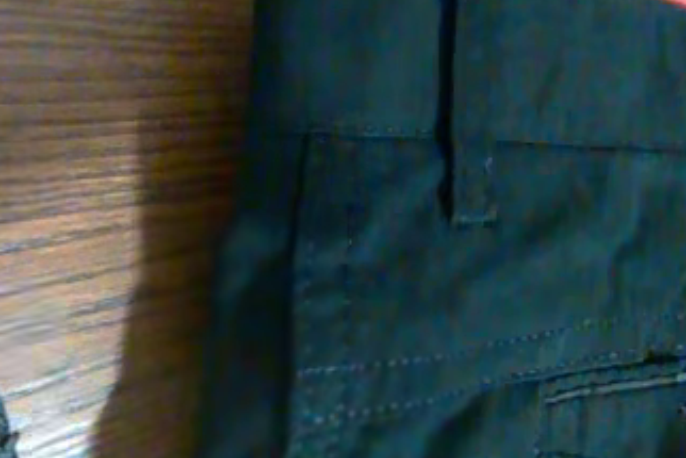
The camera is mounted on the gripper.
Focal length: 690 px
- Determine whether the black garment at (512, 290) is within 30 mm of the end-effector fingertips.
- no
